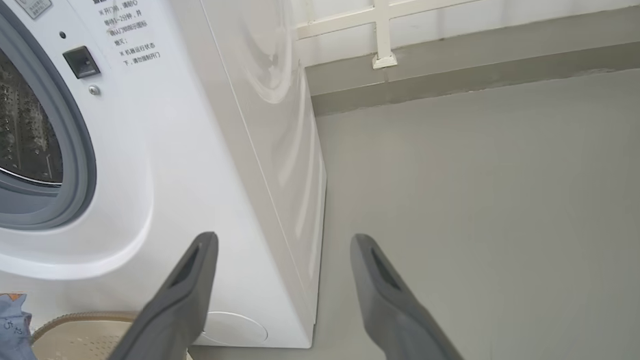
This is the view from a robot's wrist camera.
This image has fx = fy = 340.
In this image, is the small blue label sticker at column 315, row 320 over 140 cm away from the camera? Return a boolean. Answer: There isn't a small blue label sticker in this view.
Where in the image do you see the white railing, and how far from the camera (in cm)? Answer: column 383, row 10, 96.8 cm
